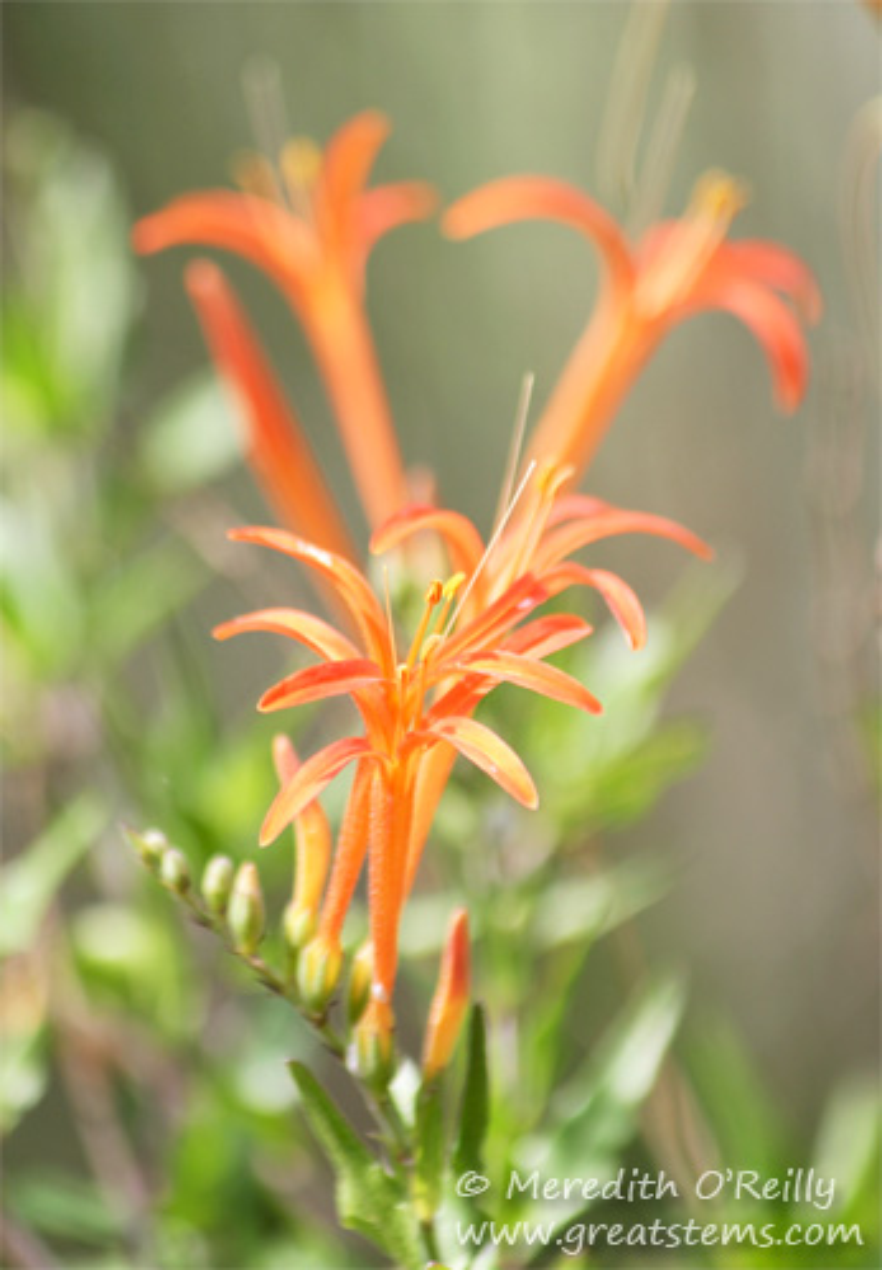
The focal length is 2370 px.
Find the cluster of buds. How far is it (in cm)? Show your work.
Location: (316, 946)
Edge pixels: (151, 829), (451, 1057)
Size in the image = √((451 − 151)² + (1057 − 829)²) = 377 px
Physical size ≈ 3.3 cm
Distance = focal length × physical size ÷ size in the image = 2370 × 3.3 ÷ 377 = 20.7 cm
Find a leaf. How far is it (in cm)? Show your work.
Location: (613, 1085)
Edge pixels: (560, 1174), (677, 979)
Size in the image = √((677 − 560)² + (1174 − 979)²) = 227 px
Physical size ≈ 2.3 cm
Distance = focal length × physical size ÷ size in the image = 2370 × 2.3 ÷ 227 = 24.0 cm
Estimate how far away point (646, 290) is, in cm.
28.6
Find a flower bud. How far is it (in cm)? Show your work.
Location: (448, 999)
Edge pixels: (433, 1078), (463, 910)
Size in the image = √((463 − 433)² + (1078 − 910)²) = 171 px
Physical size ≈ 1.5 cm
Distance = focal length × physical size ÷ size in the image = 2370 × 1.5 ÷ 171 = 20.8 cm
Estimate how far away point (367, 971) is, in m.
0.209
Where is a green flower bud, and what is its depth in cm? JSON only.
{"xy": [247, 910], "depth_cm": 20.5}
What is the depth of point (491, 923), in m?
0.255
